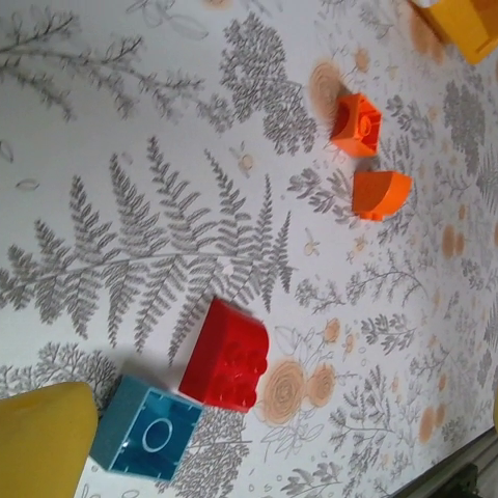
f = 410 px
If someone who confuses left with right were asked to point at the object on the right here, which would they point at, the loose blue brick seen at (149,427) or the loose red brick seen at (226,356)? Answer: The loose blue brick
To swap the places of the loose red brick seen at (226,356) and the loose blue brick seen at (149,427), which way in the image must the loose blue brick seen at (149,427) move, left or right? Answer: Right
